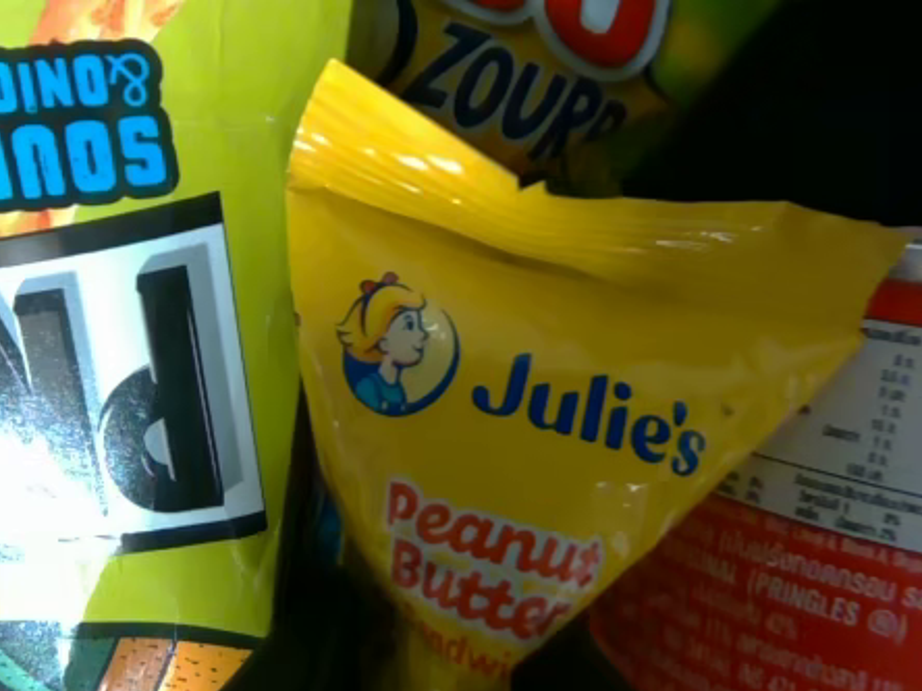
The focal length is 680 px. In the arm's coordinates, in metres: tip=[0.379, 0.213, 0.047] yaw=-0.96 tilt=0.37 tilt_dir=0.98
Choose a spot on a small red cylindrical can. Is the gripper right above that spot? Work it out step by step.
Small red cylindrical can: at (883, 517)
Going straight down, the gripper lands at: (416, 617)
Error right in the image ≈ 0.054 m
Error up in the image ≈ 0.021 m
Image right, in the arm's axes = (cos(yaw), sin(yaw)) = (cos(-0.96), sin(-0.96)) = (0.574, -0.819)
Image up, in the arm's axes = (-sin(yaw), cos(yaw)) = (0.819, 0.574)
Move = error right * image right + error up * image up = 0.054 * (0.574, -0.819) + 0.021 * (0.819, 0.574) = (0.048, -0.032) m
Goal = tip + move = (0.379, 0.213) + (0.048, -0.032) = (0.427, 0.181) m
Distance to move = sqrt(0.048^2 + (-0.032)^2) = 0.058 m
Lined up (within 0.02 m)? 0.058 >= 0.02, so no
